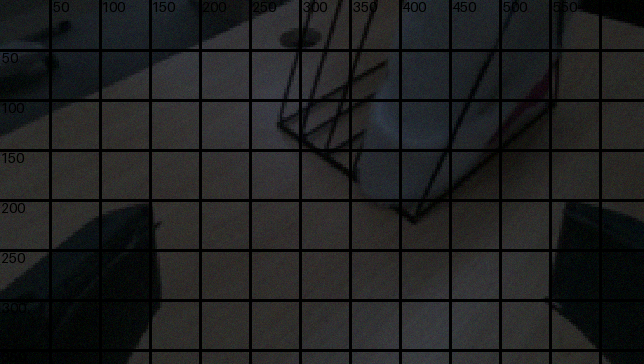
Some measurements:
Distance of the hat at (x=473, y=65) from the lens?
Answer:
10.1 inches.
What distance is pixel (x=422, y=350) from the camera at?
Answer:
9.7 inches.
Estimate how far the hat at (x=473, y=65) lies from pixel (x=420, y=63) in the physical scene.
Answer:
1.3 inches.
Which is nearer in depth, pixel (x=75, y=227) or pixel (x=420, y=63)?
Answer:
Pixel (x=420, y=63).
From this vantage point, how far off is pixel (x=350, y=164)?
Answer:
14.0 inches.
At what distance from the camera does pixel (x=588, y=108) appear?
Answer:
15.4 inches.
